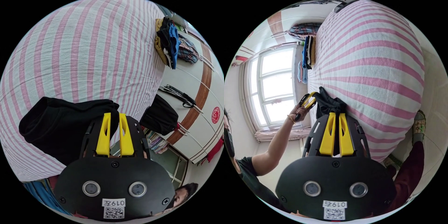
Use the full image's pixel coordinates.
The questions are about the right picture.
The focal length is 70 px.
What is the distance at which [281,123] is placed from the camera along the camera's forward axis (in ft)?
6.803

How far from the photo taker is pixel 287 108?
2.091 meters

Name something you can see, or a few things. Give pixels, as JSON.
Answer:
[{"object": "bright window", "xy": [275, 86]}, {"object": "gathered black cloth", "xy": [329, 102]}]

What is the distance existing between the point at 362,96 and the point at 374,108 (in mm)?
36

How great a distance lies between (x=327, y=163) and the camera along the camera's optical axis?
4.5 centimetres

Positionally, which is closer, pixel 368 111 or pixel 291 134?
pixel 368 111

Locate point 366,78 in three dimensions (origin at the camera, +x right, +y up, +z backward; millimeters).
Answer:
(58, 69, -110)

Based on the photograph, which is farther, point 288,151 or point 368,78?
point 288,151

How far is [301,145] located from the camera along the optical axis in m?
2.016

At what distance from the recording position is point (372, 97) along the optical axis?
0.362 ft

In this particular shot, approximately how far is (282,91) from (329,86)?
8.476ft

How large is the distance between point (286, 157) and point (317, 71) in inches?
103.46

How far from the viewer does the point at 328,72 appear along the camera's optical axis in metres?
0.289

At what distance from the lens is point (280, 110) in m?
1.967

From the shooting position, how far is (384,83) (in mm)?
86

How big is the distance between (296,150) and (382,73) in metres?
2.702

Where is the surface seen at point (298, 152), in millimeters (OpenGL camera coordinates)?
(-1322, -1339, -1803)

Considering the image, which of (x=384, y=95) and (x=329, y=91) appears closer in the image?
(x=384, y=95)
